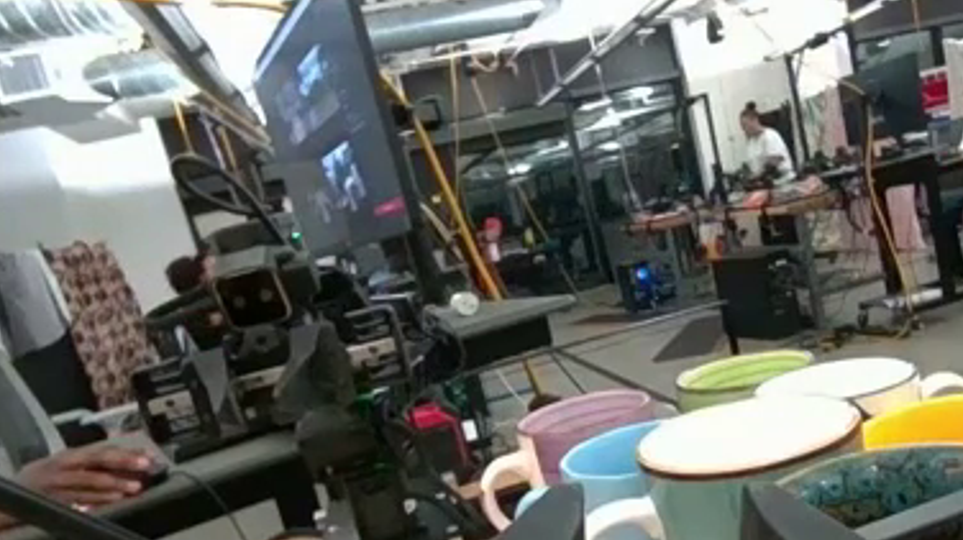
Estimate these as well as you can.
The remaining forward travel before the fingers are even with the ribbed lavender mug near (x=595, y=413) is 39.5 centimetres.
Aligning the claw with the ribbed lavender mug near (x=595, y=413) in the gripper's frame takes 1.0 centimetres to the left and 15.6 centimetres down.
